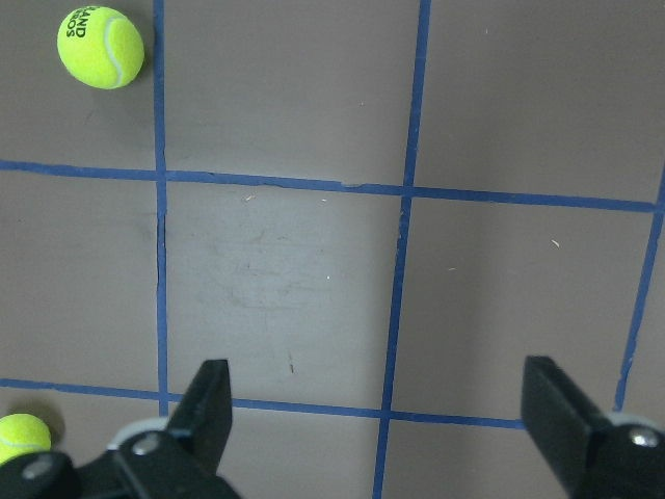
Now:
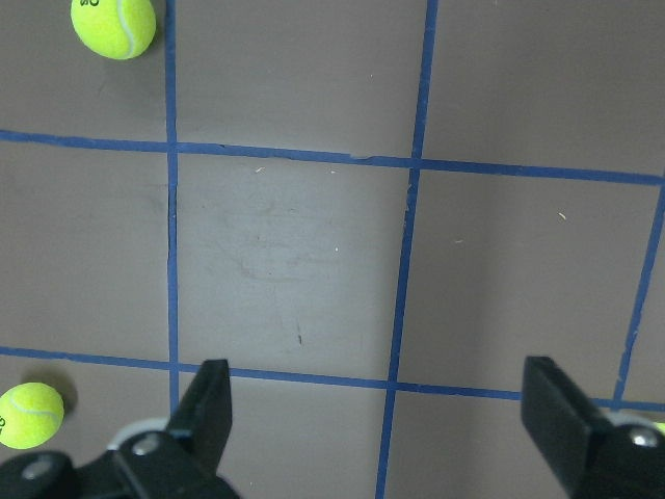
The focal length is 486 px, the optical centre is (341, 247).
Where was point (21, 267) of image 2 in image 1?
[7, 297]
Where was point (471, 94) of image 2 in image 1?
[462, 122]
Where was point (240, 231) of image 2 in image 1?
[230, 259]
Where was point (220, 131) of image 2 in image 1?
[210, 159]
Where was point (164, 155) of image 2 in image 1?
[153, 183]
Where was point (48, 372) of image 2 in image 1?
[34, 403]
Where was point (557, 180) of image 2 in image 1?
[550, 207]
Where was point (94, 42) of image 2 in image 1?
[80, 72]
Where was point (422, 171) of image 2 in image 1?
[414, 198]
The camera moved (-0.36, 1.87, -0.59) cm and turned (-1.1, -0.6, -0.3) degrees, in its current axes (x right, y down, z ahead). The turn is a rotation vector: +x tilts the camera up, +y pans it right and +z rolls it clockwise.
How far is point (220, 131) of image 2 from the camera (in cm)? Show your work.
Same point in image 1: (210, 159)
Lens distortion: small
Corrected for the turn = (210, 159) rotated by (1.1, 0.6, 0.3) degrees = (215, 149)
Disparity in y = 149 − 131 = 18 px
Pixels from centre = 149 − 247 = -98 px
Depth = (focal length × move down − pixels from centre × move ahead) ÷ disparity = (486 × 1.87 − (-98) × (-0.59)) ÷ 18 = (908.82 − 57.82) ÷ 18 = 851 ÷ 18 = 47.3 cm
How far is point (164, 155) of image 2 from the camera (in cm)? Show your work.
Same point in image 1: (153, 183)
Lens distortion: small
Corrected for the turn = (153, 183) rotated by (1.1, 0.6, 0.3) degrees = (159, 173)
Disparity in y = 173 − 155 = 18 px
Pixels from centre = 173 − 247 = -74 px
Depth = (focal length × move down − pixels from centre × move ahead) ÷ disparity = (486 × 1.87 − (-74) × (-0.59)) ÷ 18 = (908.82 − 43.66) ÷ 18 = 865.16 ÷ 18 = 48.1 cm
